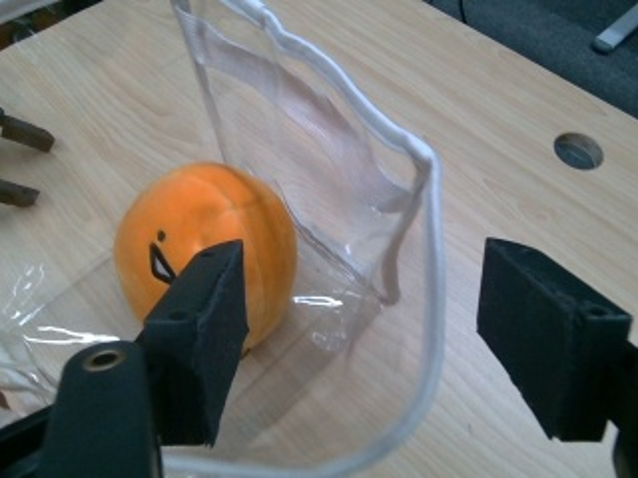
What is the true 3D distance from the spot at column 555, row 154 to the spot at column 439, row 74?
15.2 centimetres
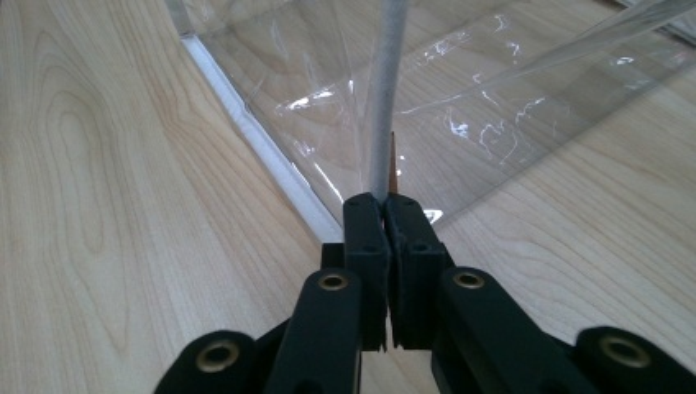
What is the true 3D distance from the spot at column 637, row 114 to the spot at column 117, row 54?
31.0 centimetres
